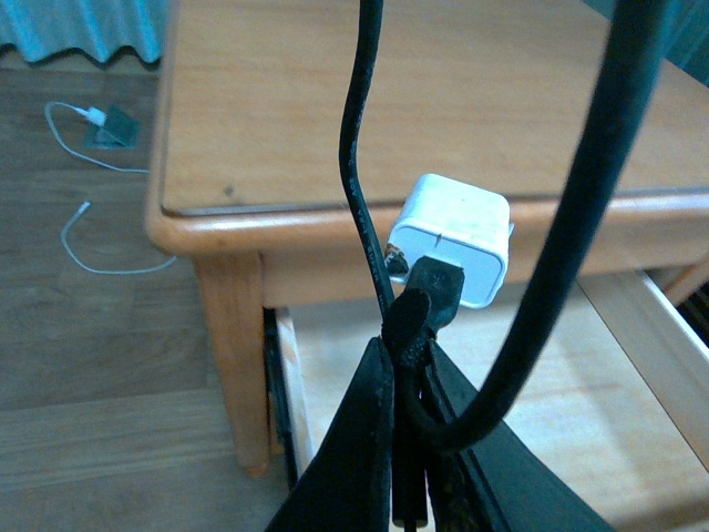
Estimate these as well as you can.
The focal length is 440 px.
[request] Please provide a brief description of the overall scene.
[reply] A dark gripper holds a small white block, which resembles a power adapter, in front of a wooden table with an open, pale-lined drawer. A black cable loops across the foreground. A thin white cable lies on the floor to the left, and blue fabric is visible at the top left.
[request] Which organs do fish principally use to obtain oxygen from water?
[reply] Fish principally use their gills to obtain oxygen from water.
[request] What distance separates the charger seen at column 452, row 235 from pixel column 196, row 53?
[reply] Roughly 29.0 centimetres
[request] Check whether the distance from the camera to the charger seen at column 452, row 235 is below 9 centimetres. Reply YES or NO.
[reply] NO
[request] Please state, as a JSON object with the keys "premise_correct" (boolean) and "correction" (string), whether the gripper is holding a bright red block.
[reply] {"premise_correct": false, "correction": "The block-shaped object at the tip of the gripper is white, not bright red."}
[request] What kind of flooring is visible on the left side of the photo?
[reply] Greyish-brown, wood-look flooring
